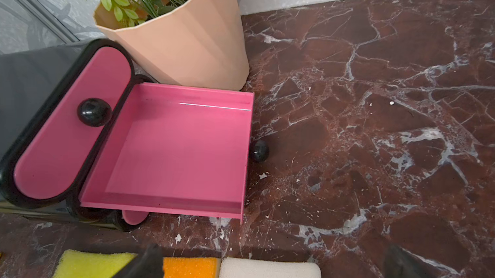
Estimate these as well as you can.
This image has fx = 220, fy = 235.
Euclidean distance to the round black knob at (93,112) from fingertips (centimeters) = 24.5
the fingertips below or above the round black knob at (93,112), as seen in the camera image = below
